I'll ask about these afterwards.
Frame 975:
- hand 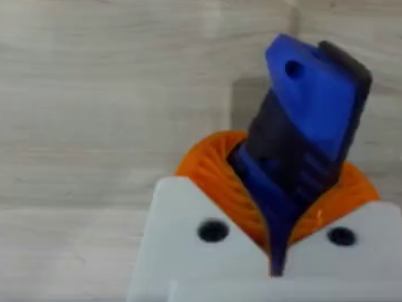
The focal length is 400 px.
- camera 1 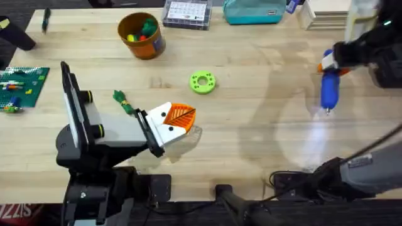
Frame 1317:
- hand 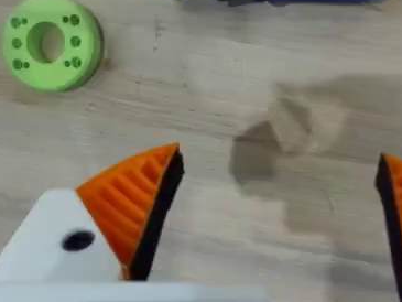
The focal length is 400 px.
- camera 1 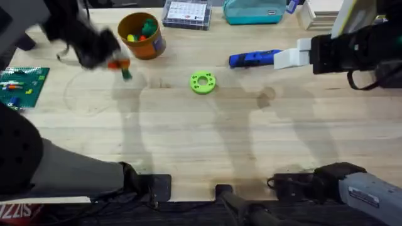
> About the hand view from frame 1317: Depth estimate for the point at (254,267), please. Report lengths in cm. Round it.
roughly 38cm
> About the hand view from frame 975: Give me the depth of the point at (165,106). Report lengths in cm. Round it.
roughly 25cm
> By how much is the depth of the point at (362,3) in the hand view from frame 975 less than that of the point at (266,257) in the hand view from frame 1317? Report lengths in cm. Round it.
17cm
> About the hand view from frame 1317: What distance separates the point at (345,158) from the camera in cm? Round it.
roughly 35cm
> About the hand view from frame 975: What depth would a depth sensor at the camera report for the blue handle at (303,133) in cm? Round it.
roughly 16cm
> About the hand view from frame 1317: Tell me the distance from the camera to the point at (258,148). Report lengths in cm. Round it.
roughly 37cm
